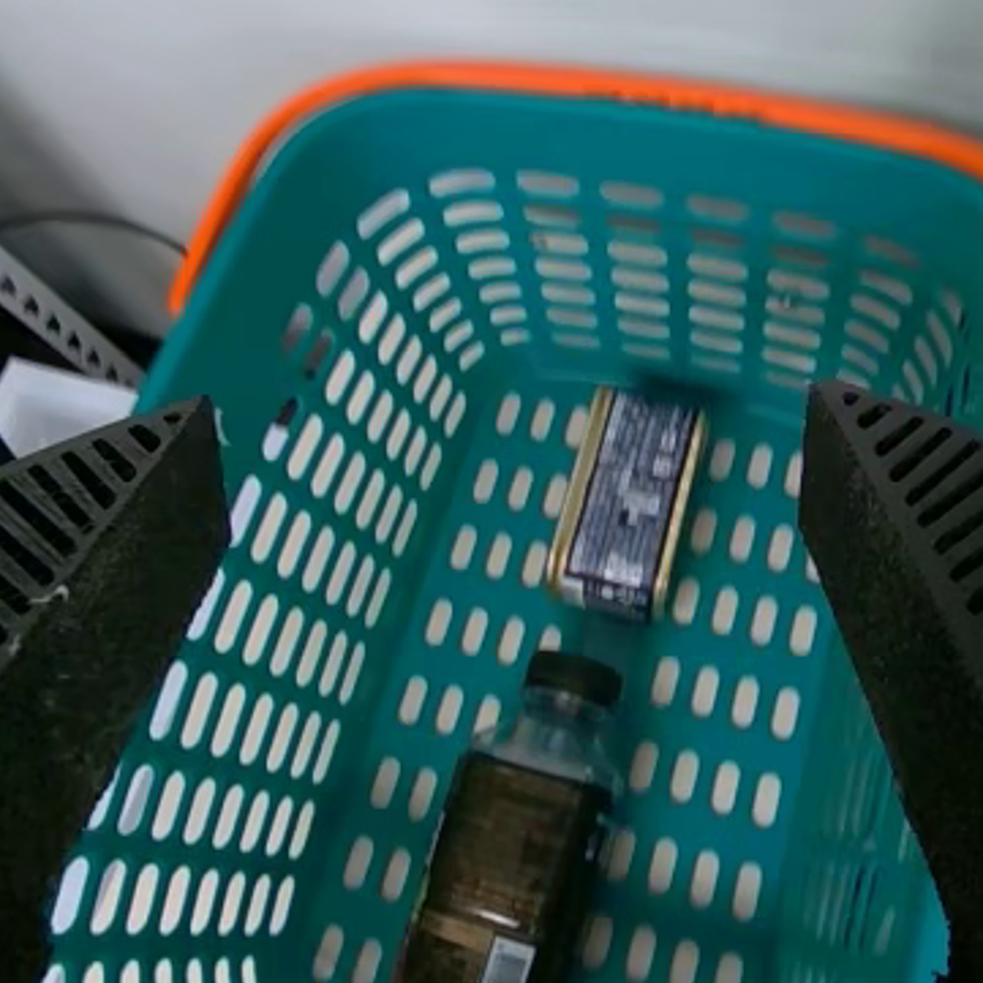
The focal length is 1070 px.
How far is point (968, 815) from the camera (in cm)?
8.8
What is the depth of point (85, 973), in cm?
34.0
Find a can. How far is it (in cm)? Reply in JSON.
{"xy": [630, 499], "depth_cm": 46.5}
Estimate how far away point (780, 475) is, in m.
0.51
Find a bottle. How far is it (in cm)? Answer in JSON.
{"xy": [496, 913], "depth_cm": 38.2}
